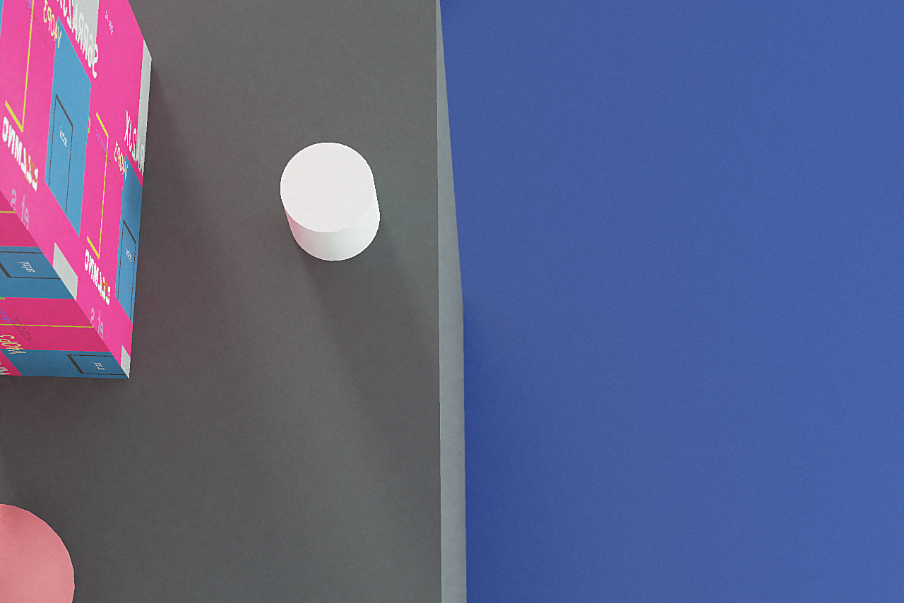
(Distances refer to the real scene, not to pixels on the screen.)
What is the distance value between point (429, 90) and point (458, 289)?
279 millimetres

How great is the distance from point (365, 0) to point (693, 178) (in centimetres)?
41.4

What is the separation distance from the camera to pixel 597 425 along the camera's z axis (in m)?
1.03

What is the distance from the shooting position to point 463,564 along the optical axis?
95.6 centimetres

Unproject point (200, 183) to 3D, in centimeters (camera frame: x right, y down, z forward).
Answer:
(-6.6, -3.1, 64.9)

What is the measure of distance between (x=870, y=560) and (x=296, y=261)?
1.445 feet

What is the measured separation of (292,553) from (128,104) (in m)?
0.12

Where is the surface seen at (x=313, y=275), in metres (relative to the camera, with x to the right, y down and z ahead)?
(-0.036, -0.007, 0.642)

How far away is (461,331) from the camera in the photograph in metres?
0.99

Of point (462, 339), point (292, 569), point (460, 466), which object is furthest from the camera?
point (462, 339)

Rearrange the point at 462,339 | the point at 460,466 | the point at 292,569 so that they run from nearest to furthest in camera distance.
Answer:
1. the point at 292,569
2. the point at 460,466
3. the point at 462,339

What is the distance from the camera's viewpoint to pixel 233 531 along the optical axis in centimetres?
62.5

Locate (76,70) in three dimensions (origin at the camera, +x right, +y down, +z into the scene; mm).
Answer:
(-84, -52, 550)

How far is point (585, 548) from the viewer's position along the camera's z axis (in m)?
1.01

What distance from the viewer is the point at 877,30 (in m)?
1.07

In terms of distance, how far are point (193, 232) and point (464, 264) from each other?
0.41m

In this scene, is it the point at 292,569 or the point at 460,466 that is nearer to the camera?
the point at 292,569

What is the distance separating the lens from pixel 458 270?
3.066 ft

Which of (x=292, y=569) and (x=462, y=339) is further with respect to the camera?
(x=462, y=339)

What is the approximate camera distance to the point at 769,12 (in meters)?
1.07

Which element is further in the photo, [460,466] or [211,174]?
[460,466]

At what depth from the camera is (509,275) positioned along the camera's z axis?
1044 mm

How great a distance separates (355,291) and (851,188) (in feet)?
1.50
